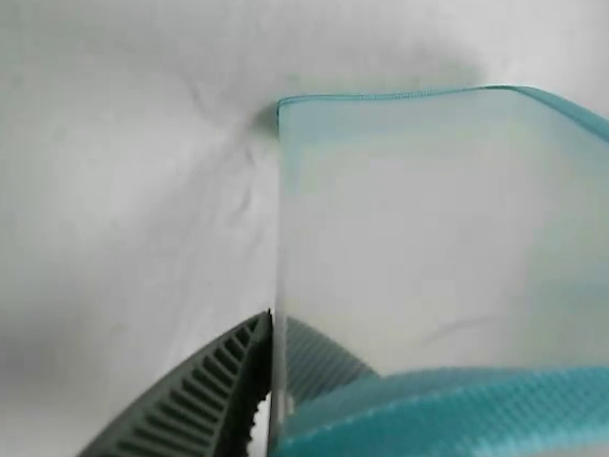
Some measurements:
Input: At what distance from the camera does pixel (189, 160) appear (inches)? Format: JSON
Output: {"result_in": 9.9}
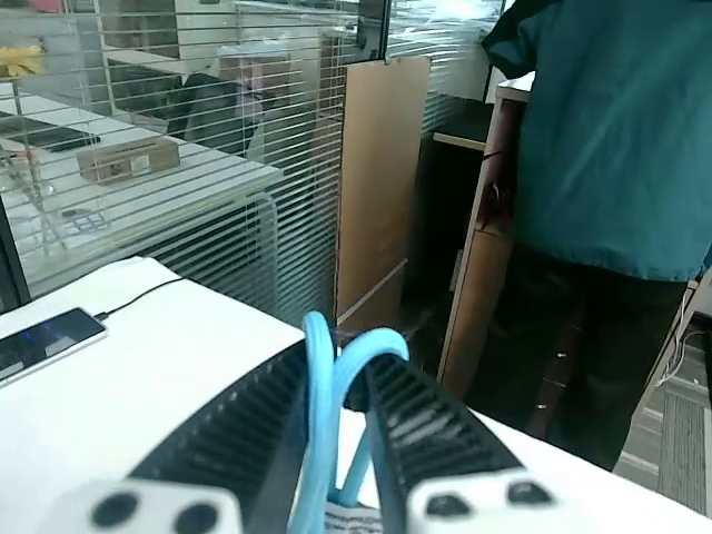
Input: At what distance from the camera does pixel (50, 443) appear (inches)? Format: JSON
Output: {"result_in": 19.3}
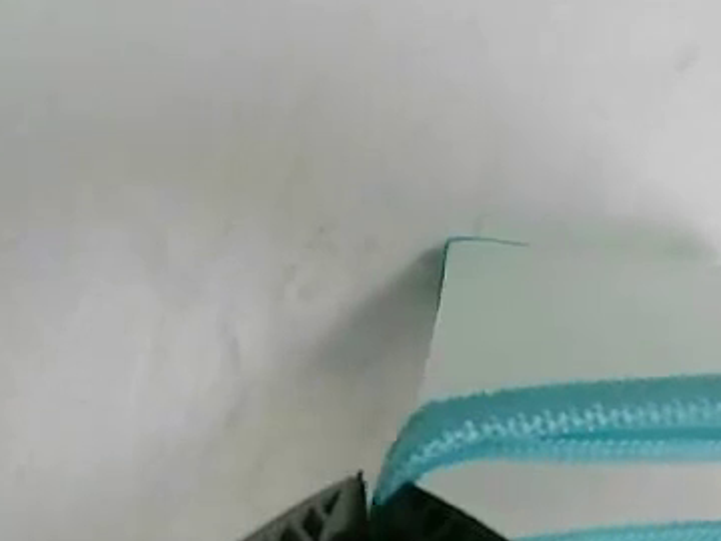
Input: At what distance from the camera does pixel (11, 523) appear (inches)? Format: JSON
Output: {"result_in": 11.8}
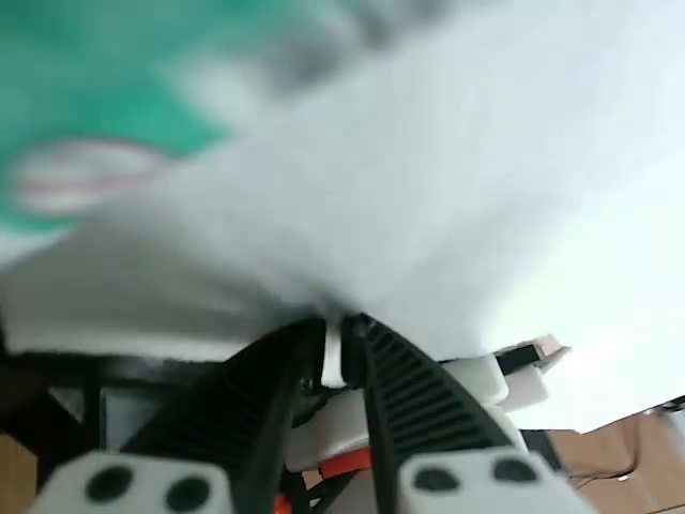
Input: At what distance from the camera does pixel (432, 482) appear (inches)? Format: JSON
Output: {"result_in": 3.0}
